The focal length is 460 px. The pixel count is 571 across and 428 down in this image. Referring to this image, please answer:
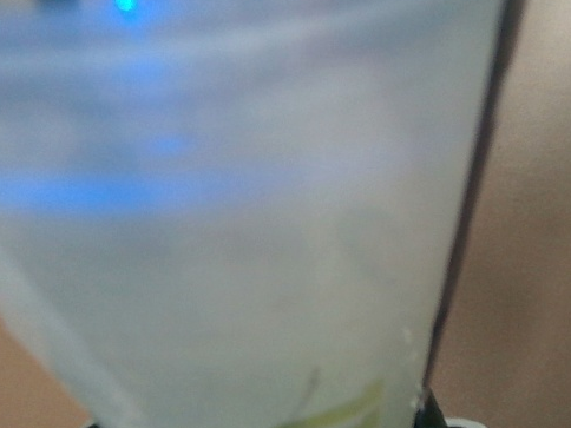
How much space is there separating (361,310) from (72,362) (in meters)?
0.101

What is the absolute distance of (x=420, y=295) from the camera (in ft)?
0.791

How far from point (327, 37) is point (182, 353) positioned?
15.0cm

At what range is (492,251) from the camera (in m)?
0.255

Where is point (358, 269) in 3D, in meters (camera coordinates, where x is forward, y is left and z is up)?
(0.196, -0.032, -0.024)

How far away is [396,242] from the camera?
23.0 centimetres

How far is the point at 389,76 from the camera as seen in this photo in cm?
22.8

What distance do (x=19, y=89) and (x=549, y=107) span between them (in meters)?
0.353

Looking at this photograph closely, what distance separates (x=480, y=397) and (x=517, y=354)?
3.0 cm

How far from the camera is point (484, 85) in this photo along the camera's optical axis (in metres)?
0.383

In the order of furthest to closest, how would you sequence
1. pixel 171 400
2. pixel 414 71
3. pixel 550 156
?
pixel 550 156, pixel 414 71, pixel 171 400

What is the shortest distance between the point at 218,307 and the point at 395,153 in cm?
12.5

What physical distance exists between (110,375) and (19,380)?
0.141 m

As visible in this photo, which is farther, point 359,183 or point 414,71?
point 414,71

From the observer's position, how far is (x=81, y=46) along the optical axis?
0.632 feet

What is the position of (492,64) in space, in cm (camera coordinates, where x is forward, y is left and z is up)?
(40.8, -19.0, 13.7)

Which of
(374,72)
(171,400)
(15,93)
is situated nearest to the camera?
(171,400)

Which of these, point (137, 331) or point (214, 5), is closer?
point (137, 331)

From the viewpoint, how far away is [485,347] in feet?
0.699

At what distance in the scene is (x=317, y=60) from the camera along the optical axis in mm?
206

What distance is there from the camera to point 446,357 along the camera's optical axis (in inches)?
8.37

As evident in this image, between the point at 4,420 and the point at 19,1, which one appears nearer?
the point at 19,1

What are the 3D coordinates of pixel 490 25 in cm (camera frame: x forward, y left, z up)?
(46.0, -21.1, 19.5)
